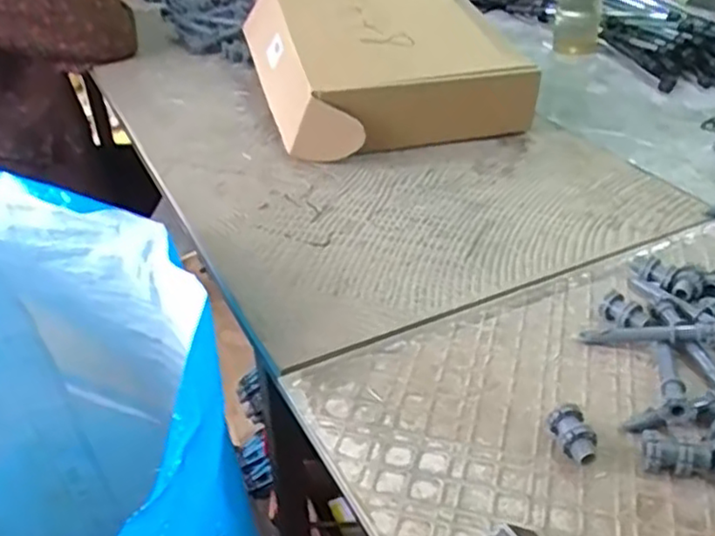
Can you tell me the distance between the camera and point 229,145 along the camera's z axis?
0.807m

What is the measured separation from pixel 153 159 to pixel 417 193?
30.2cm

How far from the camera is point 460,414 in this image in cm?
45.8

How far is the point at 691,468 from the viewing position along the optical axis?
40.5 cm

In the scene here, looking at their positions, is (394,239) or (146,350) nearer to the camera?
(394,239)

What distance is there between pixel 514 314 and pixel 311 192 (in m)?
0.266

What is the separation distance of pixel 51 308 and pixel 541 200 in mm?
532

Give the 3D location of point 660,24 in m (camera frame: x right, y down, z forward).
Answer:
(0.442, -0.355, 0.978)

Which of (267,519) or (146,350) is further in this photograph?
(267,519)

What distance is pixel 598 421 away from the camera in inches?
17.68

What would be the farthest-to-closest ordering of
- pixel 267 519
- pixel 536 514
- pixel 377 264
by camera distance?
pixel 267 519
pixel 377 264
pixel 536 514

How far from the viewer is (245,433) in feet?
4.202

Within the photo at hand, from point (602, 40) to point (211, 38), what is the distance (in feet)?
1.991

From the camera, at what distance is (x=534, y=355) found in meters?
0.506

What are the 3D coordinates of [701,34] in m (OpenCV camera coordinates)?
(0.473, -0.321, 0.919)

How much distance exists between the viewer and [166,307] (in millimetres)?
683

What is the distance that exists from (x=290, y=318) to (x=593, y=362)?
0.234 meters

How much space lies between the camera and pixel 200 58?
1.077m

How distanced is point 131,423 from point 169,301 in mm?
297

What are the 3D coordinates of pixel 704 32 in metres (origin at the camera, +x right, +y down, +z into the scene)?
(0.476, -0.323, 0.917)

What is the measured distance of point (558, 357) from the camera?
504 millimetres

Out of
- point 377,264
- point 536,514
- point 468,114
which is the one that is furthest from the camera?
point 468,114
